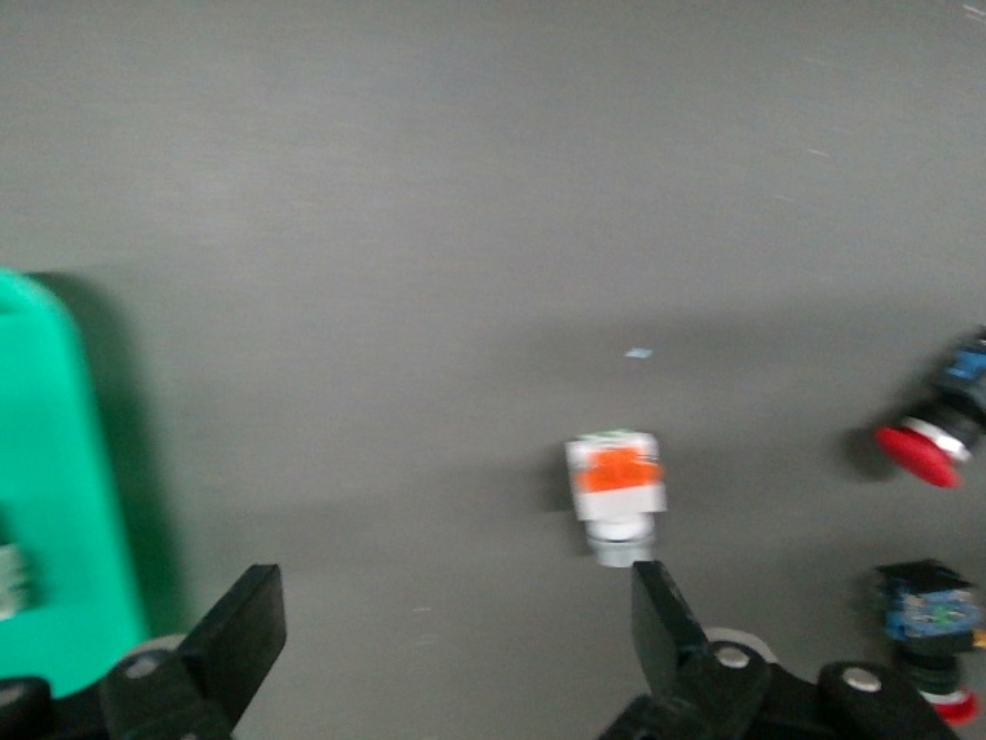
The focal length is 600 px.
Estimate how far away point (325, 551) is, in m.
0.33
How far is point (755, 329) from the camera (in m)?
0.30
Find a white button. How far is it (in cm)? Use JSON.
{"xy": [617, 492], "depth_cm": 28.7}
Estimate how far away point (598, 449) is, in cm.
28.9
